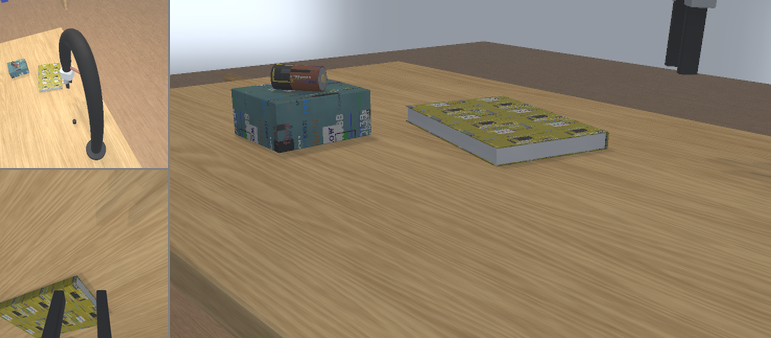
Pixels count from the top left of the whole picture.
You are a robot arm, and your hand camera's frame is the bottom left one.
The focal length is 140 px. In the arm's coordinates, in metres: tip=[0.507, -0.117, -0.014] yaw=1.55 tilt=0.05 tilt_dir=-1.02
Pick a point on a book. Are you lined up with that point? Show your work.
Book: at (38, 304)
Where the gripper would land: (86, 245)
Offset right in the picture: about -0.090 m
Offset up in the picture: about -0.118 m
Picture right, in the arm's axes = (cos(yaw), sin(yaw)) = (cos(1.55), sin(1.55)) = (0.021, 1.000)
Picture up, in the arm's axes = (-sin(yaw), cos(yaw)) = (-1.000, 0.021)
Move = offset right * picture right + offset up * picture up = -0.090 * (0.021, 1.000) + (-0.118) * (-1.000, 0.021) = (0.116, -0.092) m
Target = tip + move = (0.507, -0.117) + (0.116, -0.092) = (0.623, -0.209) m
Distance to move = sqrt(0.116^2 + (-0.092)^2) = 0.148 m
Lined up (within 0.02 m)? 0.148 >= 0.02, so no
